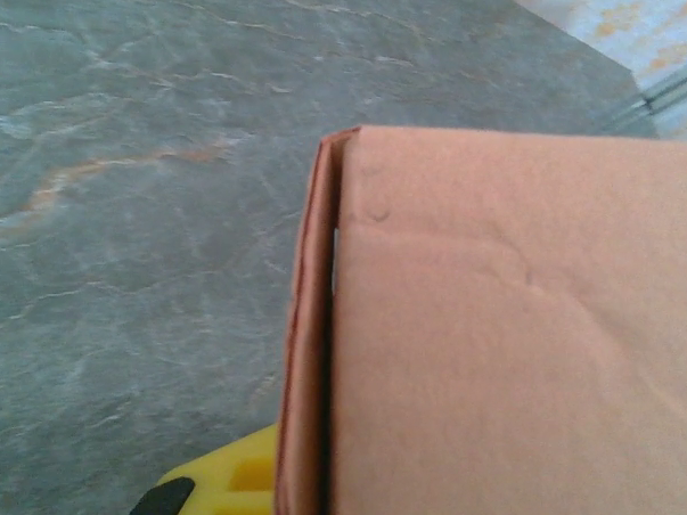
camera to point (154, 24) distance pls Around 20.7 cm.
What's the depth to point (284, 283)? 19.8 cm from the camera.
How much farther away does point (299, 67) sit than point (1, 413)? Estimated 12.1 cm.
